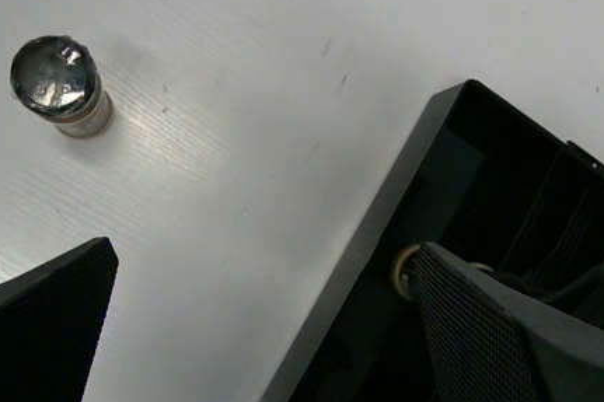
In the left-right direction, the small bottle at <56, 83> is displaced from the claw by 10.7 cm to the left.
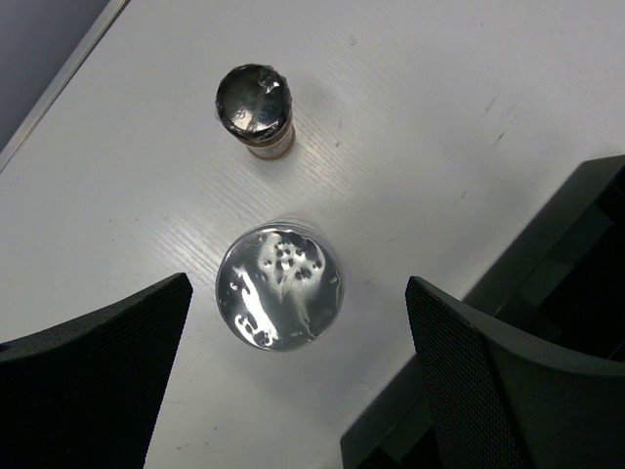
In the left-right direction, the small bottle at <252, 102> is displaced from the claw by 2.6 cm to the left.
